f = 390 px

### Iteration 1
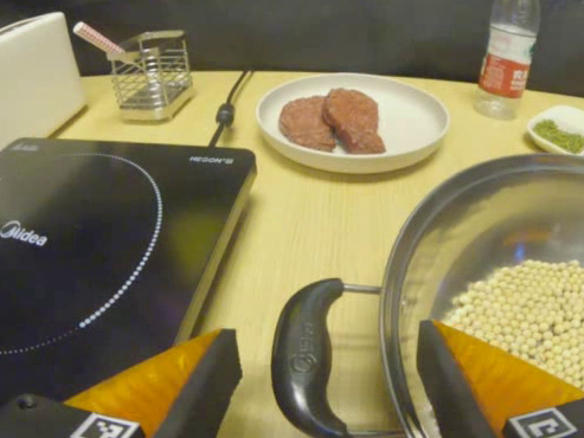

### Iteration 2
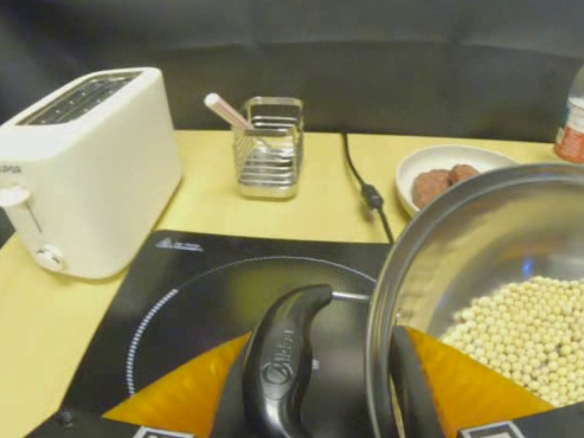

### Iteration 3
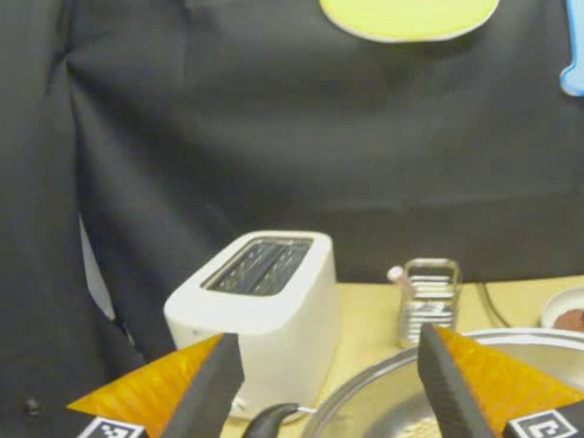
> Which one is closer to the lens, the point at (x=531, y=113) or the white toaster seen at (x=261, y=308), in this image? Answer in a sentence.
The white toaster seen at (x=261, y=308) sits closer.
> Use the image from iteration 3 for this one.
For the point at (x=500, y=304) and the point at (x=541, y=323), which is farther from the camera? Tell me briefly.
Farther: the point at (x=500, y=304)
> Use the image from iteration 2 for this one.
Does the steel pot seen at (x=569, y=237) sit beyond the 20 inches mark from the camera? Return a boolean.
False
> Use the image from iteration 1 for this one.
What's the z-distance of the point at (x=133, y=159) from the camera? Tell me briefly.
Roughly 11.3 inches.
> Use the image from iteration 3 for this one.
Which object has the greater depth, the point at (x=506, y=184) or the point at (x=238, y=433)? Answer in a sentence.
The more distant is the point at (x=506, y=184).
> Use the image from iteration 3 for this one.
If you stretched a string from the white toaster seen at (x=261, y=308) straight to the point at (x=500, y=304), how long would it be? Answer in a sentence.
I'd say 15.9 inches.
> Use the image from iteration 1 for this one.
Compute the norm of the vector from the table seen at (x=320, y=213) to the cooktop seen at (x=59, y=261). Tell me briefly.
~8.1 inches
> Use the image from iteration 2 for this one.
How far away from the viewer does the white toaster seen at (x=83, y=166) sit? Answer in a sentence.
The white toaster seen at (x=83, y=166) sits about 11.2 inches away.
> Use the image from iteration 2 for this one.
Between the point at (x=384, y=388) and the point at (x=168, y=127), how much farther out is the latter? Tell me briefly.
12.7 inches behind.
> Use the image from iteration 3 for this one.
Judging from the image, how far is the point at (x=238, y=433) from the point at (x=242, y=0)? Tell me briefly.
Approximately 27.7 inches.
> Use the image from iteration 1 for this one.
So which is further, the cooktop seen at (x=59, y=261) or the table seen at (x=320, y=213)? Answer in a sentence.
The table lies farther out.
